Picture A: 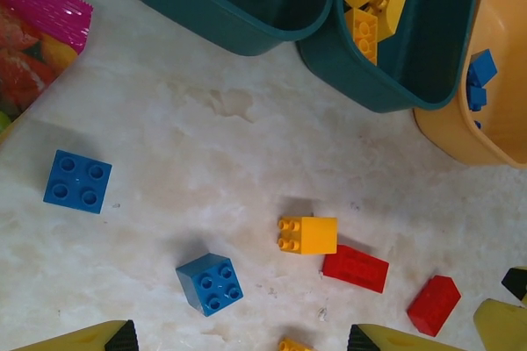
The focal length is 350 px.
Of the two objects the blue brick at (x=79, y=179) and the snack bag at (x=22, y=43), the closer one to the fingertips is the blue brick.
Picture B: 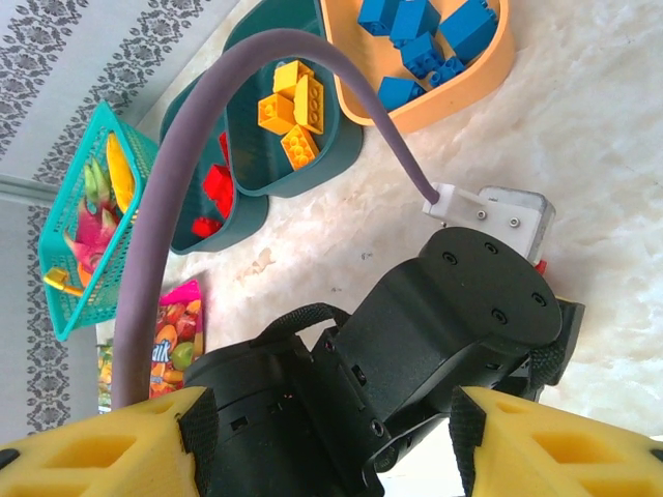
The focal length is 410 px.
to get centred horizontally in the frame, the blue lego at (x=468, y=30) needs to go left.
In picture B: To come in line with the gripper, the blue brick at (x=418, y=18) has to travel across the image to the left.
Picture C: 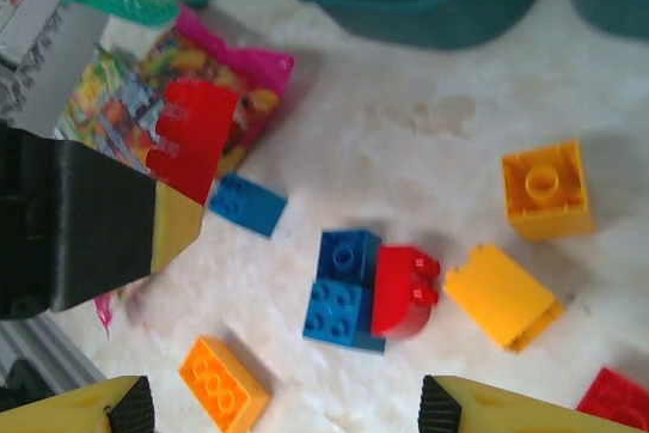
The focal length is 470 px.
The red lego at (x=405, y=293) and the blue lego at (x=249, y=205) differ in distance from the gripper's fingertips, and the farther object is the blue lego.
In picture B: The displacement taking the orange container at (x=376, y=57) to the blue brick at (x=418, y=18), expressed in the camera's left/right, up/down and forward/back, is 3.3 cm to the right, 0.7 cm up and 6.5 cm back.
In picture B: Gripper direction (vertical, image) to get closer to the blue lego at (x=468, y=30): up.
